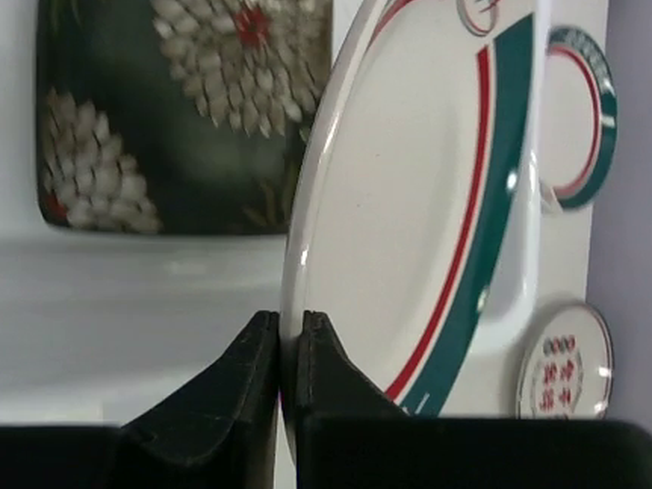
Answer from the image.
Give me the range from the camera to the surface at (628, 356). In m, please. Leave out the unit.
0.728
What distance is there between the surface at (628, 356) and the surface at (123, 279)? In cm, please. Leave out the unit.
62.5
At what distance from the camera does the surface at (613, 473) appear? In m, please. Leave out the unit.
0.033
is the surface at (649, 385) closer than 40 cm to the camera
no
